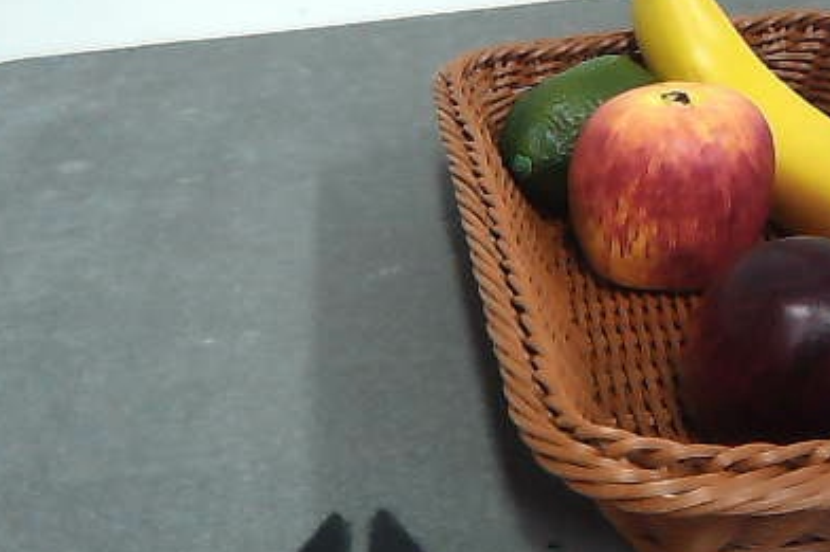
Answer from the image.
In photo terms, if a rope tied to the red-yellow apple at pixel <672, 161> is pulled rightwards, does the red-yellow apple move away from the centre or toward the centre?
away from the centre
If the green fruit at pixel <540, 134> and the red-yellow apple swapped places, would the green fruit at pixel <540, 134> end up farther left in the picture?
no
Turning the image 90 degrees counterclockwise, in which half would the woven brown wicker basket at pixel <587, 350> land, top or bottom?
top
